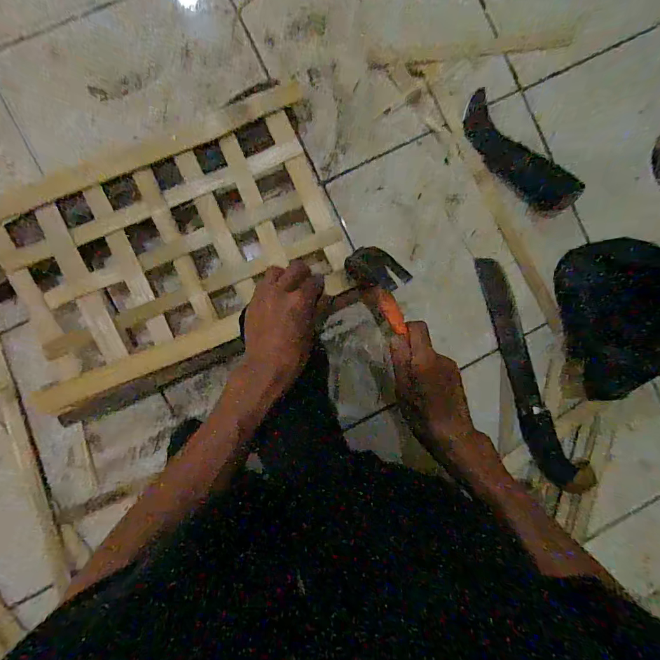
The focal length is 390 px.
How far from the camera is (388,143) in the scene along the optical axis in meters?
0.50

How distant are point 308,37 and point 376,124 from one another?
0.442 feet

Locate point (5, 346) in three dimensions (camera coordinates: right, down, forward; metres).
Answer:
(-0.367, 0.018, 0.444)

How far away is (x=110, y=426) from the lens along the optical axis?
47.3 cm

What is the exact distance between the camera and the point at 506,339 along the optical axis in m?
0.52

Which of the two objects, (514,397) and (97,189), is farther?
(514,397)

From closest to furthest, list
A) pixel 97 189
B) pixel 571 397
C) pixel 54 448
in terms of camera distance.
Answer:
pixel 97 189
pixel 54 448
pixel 571 397

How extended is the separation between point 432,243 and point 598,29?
363mm

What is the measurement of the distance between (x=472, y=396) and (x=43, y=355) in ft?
1.73

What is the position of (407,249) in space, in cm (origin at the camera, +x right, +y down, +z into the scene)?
(10.2, -10.6, 51.6)

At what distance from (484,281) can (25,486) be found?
62.4cm

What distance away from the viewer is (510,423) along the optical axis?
20.81 inches

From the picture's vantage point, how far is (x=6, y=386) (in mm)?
451

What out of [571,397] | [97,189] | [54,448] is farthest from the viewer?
[571,397]

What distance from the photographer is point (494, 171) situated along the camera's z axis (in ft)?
1.69

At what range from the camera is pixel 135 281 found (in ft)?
1.42

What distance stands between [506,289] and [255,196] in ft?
1.14

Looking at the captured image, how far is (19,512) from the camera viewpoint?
0.46 meters

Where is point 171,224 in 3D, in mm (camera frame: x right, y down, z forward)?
(-175, -117, 435)

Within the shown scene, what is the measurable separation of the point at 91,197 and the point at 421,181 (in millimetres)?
390

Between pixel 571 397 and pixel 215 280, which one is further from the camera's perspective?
pixel 571 397

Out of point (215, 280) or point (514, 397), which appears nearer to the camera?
point (215, 280)

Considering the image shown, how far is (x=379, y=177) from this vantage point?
50.6 centimetres
